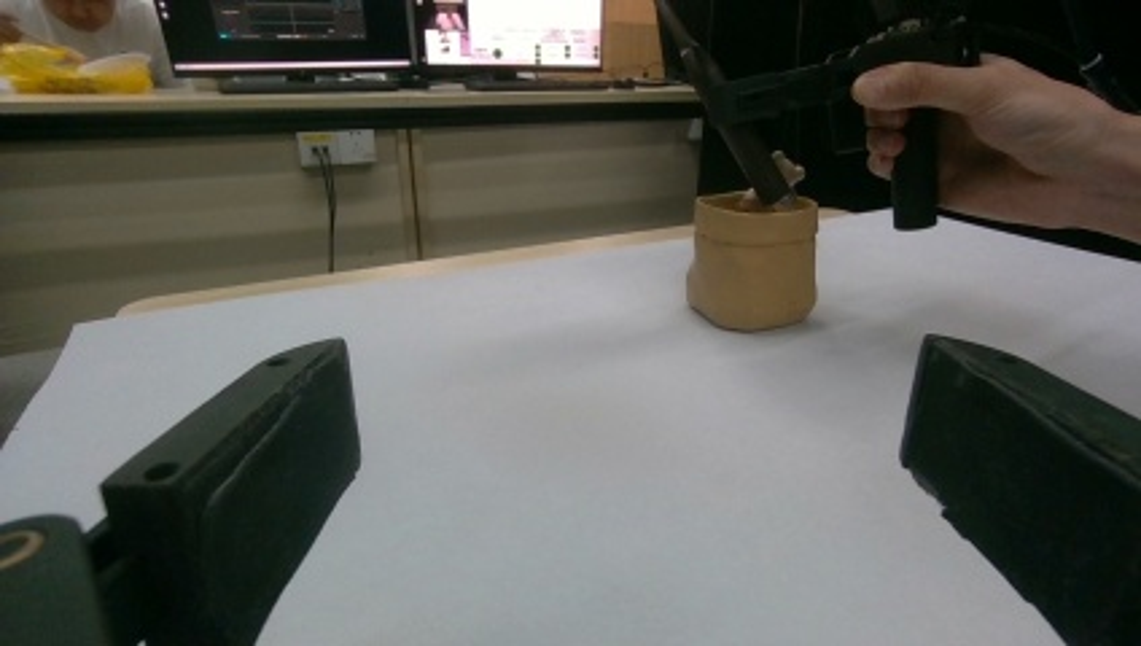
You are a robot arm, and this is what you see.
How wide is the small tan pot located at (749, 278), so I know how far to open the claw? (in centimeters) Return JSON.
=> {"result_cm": 7.6}
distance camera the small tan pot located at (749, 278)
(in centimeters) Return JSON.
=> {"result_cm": 36.5}
